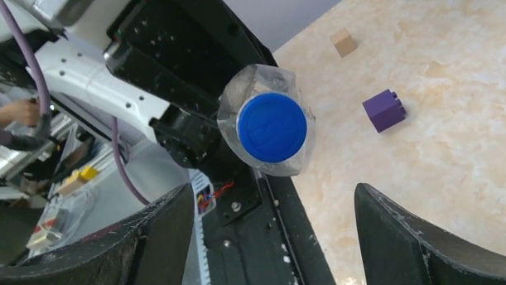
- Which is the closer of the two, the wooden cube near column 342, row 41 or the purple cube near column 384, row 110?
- The purple cube.
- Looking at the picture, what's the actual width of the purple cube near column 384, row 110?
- 0.042m.
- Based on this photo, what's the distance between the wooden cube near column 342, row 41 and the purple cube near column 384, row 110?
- 0.198m.
